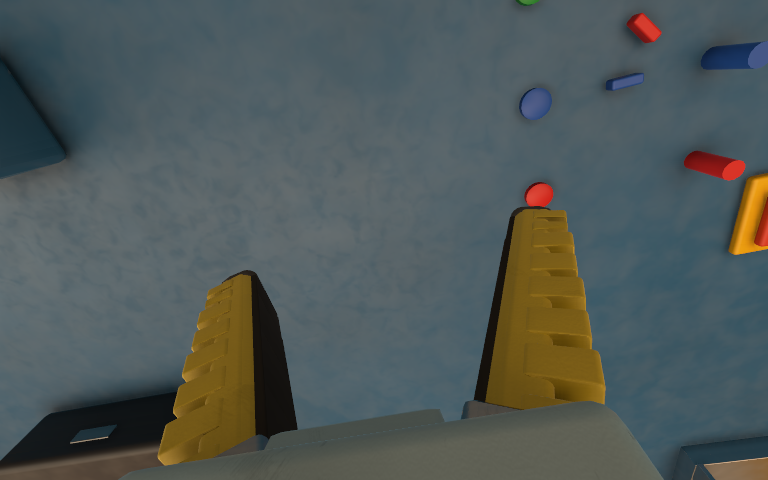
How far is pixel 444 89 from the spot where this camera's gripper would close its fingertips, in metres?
0.324

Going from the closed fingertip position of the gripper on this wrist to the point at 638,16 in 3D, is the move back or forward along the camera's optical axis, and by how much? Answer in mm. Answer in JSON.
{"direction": "forward", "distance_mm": 201}

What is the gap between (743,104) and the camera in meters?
0.392

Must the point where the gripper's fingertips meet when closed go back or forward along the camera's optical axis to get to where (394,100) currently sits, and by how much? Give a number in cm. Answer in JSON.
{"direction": "forward", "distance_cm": 25.5}

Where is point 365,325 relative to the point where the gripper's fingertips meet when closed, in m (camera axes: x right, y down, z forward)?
(-0.032, 0.136, 0.418)

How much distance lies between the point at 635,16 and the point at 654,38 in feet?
0.105

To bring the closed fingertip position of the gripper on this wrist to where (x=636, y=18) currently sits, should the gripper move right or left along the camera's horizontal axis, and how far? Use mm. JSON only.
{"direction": "right", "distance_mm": 269}

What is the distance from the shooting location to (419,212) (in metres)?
0.461

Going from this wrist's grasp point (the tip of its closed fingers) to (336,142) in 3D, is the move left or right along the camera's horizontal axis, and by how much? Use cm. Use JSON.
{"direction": "left", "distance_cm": 6.2}

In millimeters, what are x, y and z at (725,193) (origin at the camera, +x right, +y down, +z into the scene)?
(471, -64, 442)

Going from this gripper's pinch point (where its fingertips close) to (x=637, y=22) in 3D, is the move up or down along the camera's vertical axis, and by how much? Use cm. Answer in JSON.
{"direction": "up", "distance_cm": 24.5}

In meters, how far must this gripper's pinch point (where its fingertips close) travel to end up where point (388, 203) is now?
0.322

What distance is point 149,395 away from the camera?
2.129 feet

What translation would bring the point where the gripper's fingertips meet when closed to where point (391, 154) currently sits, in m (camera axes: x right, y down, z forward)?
(0.010, -0.126, 0.285)

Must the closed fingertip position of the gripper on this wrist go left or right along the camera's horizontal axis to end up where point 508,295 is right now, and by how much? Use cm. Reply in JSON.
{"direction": "right", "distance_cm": 3.2}

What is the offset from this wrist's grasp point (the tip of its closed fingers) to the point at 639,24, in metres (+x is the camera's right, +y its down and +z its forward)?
(0.273, -0.243, 0.203)

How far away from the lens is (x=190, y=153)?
42.8 centimetres

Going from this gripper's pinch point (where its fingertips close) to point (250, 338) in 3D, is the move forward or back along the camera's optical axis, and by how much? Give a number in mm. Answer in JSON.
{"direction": "back", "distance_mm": 43}
